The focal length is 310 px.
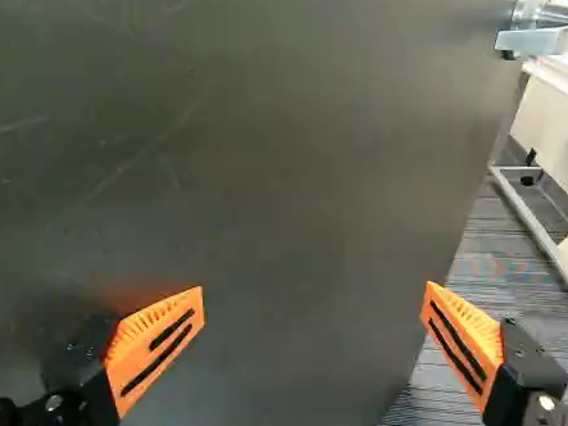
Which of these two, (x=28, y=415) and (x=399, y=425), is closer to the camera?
(x=28, y=415)

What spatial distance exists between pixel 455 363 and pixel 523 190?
6.556 feet

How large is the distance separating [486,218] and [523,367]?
1.688 metres

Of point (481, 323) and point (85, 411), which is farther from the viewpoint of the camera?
point (481, 323)

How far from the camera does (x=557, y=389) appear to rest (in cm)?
10.1

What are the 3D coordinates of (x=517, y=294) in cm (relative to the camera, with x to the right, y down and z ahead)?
(92.6, 32.2, 113.6)

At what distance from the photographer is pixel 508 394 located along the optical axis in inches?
3.98

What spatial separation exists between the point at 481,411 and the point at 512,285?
137.8cm

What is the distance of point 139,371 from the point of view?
0.133 metres

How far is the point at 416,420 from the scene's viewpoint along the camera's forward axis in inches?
33.39

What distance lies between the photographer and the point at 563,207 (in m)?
1.453

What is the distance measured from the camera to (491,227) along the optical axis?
4.758 ft

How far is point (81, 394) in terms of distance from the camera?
0.106 m

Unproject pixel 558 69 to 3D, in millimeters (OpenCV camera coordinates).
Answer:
(1093, -572, 1149)

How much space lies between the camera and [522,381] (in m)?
0.100

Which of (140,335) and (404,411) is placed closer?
(140,335)

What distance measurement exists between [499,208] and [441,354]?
0.971 meters

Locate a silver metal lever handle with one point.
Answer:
[540, 35]
